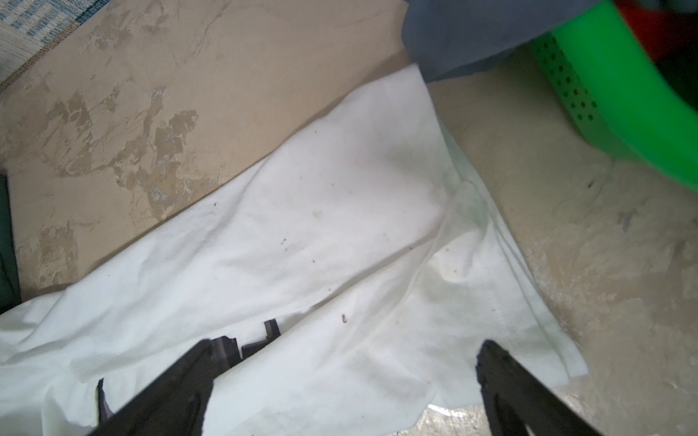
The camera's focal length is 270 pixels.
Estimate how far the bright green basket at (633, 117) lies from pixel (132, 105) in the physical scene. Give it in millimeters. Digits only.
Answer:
404
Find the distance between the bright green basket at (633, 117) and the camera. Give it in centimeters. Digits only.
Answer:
8.6
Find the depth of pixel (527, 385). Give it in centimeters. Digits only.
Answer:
7.5
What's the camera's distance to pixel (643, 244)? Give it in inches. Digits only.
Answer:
6.2
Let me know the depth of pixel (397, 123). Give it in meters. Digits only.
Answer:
0.167
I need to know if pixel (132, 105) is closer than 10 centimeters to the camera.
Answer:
no
